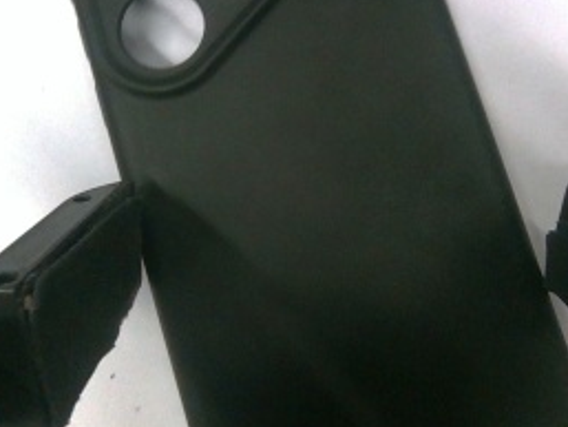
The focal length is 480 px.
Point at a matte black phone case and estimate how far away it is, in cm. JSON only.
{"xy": [359, 324], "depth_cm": 8.6}
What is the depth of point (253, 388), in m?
0.086
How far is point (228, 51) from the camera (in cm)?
8.7
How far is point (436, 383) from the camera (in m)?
0.085
